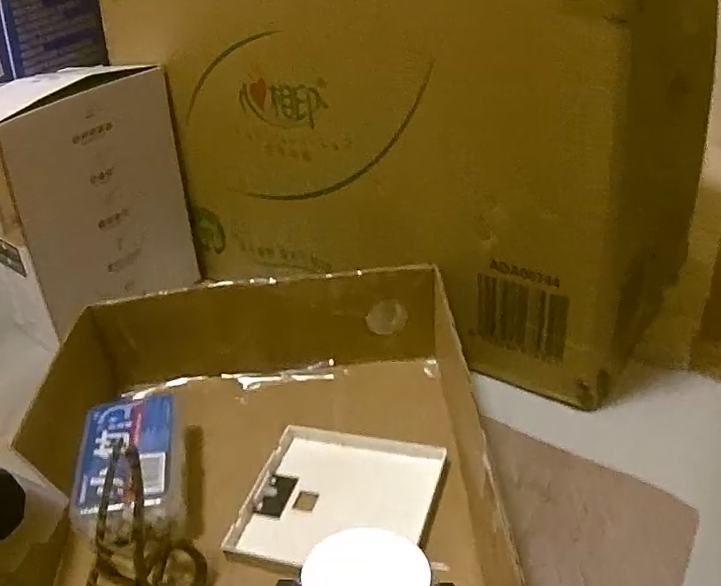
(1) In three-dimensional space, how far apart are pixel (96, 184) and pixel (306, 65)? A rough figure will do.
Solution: 17 cm
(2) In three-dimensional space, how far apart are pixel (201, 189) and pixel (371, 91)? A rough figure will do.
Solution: 18 cm
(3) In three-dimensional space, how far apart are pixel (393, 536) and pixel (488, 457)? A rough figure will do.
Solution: 12 cm
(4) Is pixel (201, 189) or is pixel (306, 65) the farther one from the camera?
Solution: Pixel (201, 189)
